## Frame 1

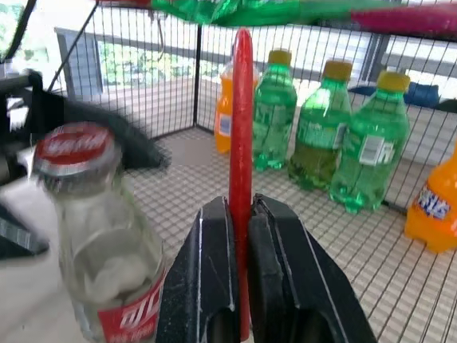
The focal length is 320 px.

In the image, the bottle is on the right.
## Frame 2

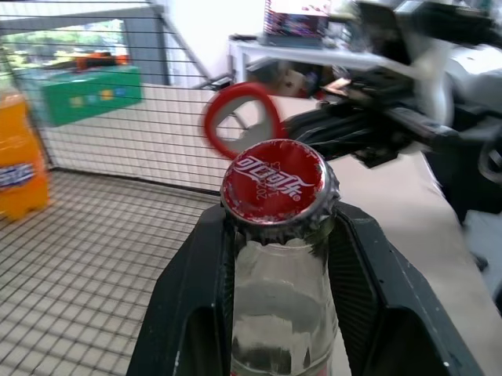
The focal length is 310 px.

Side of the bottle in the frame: left.
